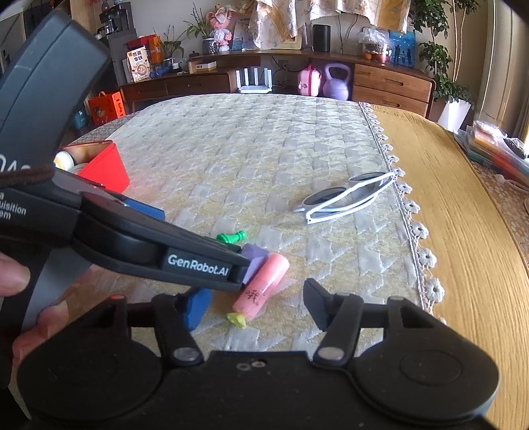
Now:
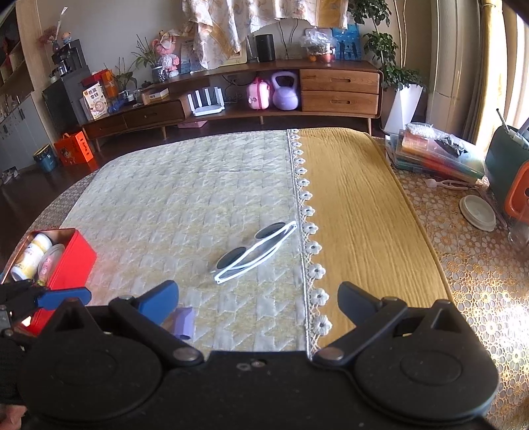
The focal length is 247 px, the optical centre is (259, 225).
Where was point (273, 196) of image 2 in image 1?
[358, 152]
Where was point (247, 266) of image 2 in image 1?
[341, 210]
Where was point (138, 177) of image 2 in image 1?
[191, 116]
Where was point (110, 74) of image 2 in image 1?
[158, 40]
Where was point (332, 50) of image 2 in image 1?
[389, 52]
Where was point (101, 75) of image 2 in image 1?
[149, 39]
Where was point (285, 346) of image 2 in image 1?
hidden
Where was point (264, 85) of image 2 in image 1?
[316, 73]
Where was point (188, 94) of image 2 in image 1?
[237, 71]
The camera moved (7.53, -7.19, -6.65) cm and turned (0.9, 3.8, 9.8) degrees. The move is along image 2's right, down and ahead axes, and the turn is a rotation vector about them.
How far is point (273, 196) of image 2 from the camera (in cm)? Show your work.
Same point in image 1: (358, 152)
Lens distortion: too large to triangulate
Depth by eye ≈ 38.9 cm
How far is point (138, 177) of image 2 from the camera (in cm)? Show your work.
Same point in image 1: (191, 116)
Lens distortion: too large to triangulate
Depth by eye ≈ 49.8 cm
